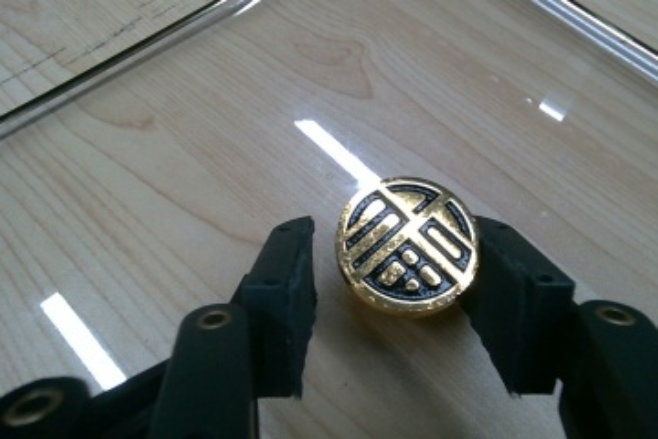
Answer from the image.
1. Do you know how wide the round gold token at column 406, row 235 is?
0.029 meters or so.
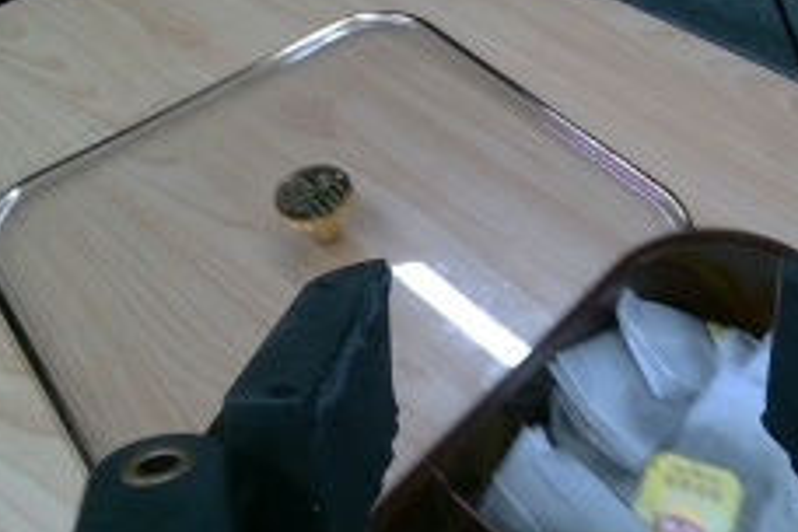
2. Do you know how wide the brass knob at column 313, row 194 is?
0.031 meters or so.
